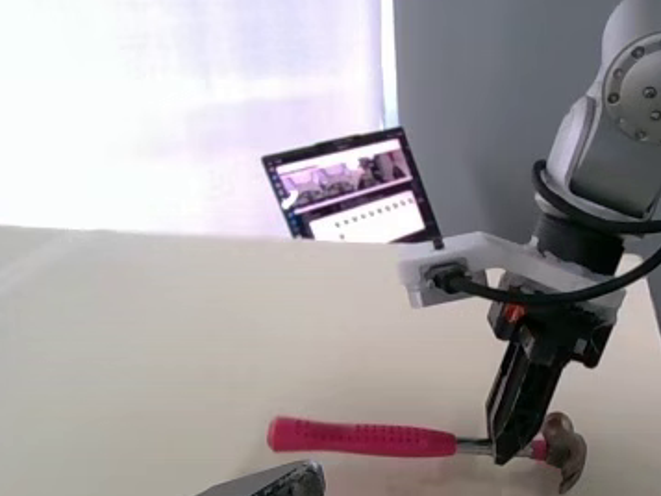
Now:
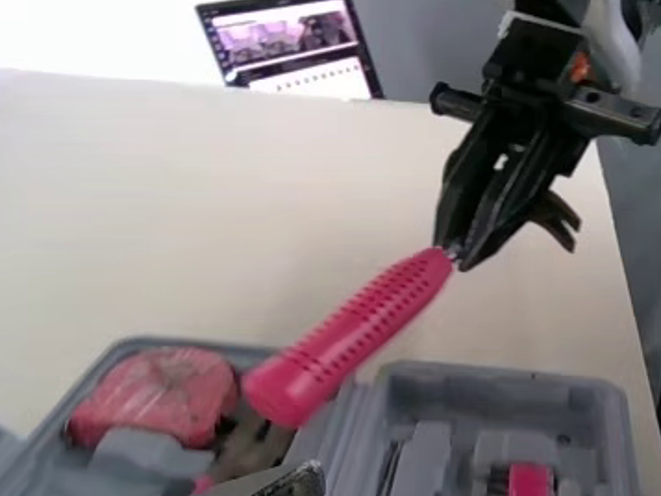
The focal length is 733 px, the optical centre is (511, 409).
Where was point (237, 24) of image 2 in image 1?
[299, 171]
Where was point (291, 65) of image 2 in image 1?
[349, 203]
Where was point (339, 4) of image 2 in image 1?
[395, 144]
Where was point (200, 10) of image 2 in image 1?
[266, 160]
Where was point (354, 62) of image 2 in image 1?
[408, 195]
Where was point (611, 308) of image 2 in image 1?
out of view
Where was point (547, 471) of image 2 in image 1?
out of view
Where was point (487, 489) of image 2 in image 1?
out of view
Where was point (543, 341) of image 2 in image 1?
out of view
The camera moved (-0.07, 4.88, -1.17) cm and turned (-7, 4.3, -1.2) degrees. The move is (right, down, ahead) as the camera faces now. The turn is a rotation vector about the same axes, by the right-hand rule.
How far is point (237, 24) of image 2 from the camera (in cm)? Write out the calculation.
Match in image 1: (299, 171)
Lens distortion: too large to triangulate
Estimated depth ≈ 94.7 cm
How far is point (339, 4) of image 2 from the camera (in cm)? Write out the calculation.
Match in image 1: (395, 144)
Lens distortion: too large to triangulate
Estimated depth ≈ 106.4 cm
